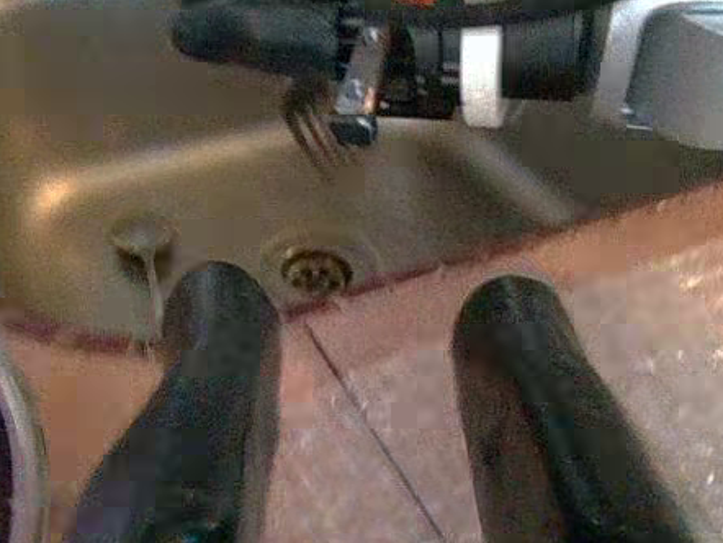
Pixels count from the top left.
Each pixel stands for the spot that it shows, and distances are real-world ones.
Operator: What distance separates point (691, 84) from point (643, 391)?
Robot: 8.7cm
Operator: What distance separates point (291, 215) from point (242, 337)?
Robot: 42.2cm
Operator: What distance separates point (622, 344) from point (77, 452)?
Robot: 15.6cm
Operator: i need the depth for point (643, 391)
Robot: 18.9cm
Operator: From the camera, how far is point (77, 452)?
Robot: 15.5cm
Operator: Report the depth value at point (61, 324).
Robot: 19.1cm
